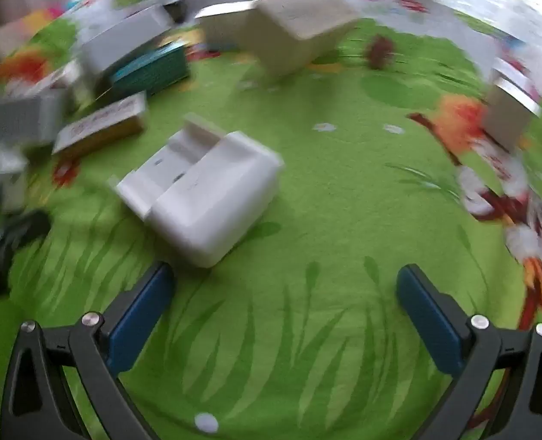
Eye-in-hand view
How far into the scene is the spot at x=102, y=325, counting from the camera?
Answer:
6.9 cm
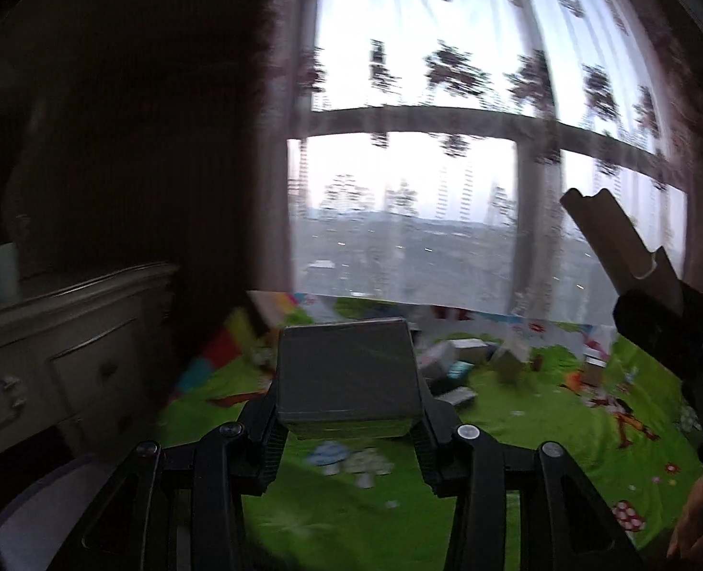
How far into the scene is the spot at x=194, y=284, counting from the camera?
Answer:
55.4 cm
